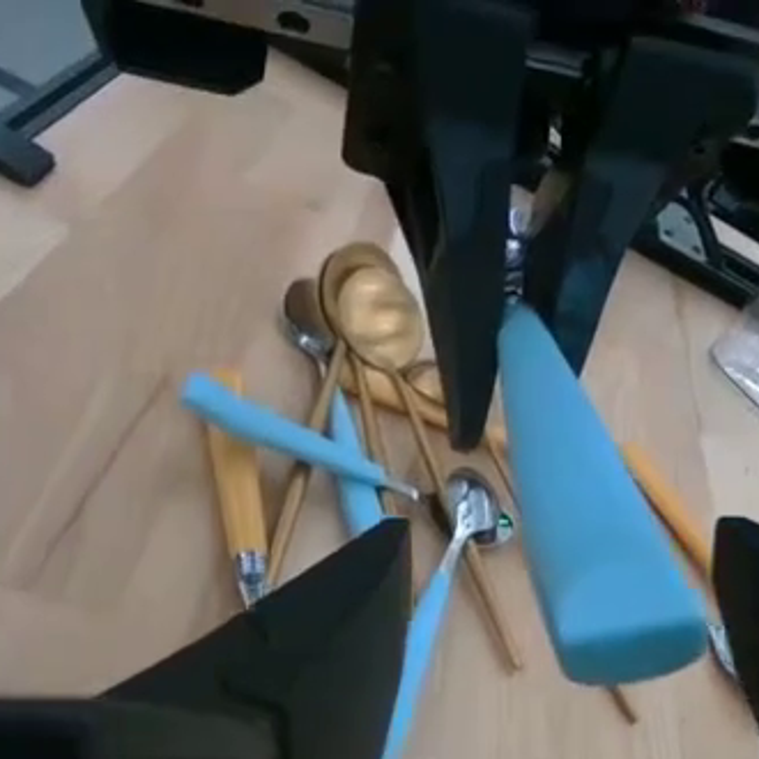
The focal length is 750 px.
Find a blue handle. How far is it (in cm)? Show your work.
Location: (247, 422)
Opposite edges: (185, 389), (377, 484)
Size in pixels = √((377 - 185)² + (484 - 389)²) = 214 px
Real size ≈ 8.6 cm
Distance from the camera = focal length · real size / size in pixels = 750 · 8.6 / 214 = 30.1 cm
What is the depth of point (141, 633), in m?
0.239
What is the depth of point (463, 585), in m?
0.318
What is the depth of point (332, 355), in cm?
35.8
